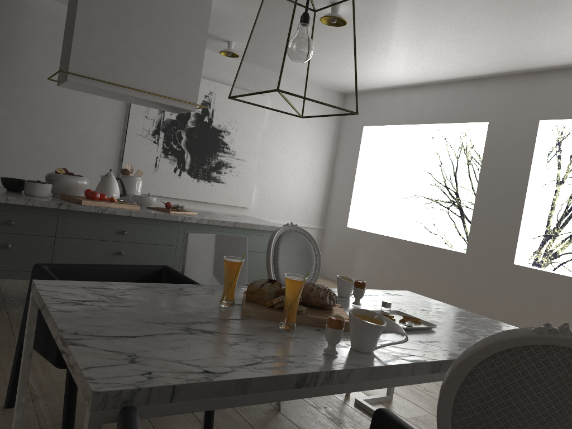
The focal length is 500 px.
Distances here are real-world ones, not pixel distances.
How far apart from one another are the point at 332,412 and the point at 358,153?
4.20 metres

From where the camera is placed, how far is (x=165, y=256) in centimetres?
342

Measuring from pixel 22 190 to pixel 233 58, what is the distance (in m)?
3.04

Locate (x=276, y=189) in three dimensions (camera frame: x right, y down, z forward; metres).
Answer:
(-0.11, -0.30, 6.06)

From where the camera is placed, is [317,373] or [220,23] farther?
[220,23]

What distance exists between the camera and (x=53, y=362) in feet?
5.27

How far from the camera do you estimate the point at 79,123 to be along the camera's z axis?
474 cm

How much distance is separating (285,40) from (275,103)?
4.56m

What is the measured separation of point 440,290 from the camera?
4.91m

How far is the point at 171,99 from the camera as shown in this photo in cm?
358

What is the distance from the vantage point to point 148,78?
11.4 feet

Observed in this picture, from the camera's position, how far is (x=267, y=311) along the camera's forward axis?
157 centimetres

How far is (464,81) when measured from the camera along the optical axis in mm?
4938

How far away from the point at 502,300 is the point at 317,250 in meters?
2.38

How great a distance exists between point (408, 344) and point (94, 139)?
4142 mm

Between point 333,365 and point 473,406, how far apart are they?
0.35 m

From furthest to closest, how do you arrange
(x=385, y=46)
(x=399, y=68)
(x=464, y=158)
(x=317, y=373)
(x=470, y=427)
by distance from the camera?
(x=464, y=158) > (x=399, y=68) > (x=385, y=46) > (x=317, y=373) > (x=470, y=427)

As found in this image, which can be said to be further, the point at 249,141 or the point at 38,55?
the point at 249,141

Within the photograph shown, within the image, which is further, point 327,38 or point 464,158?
point 464,158

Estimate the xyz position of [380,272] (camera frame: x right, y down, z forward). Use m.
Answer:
(1.07, 0.65, 5.61)

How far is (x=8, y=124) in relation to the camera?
174 inches

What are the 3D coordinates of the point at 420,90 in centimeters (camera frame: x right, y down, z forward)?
(147, -135, 540)

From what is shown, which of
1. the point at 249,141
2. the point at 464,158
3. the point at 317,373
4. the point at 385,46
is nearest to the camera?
the point at 317,373
